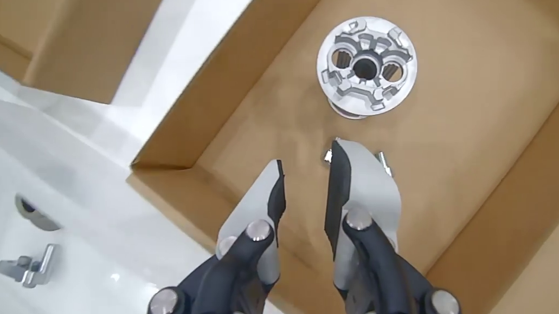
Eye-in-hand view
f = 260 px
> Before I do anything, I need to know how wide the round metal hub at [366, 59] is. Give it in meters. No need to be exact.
roughly 0.06 m
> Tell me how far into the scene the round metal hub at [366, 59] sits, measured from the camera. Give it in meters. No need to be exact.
roughly 0.15 m
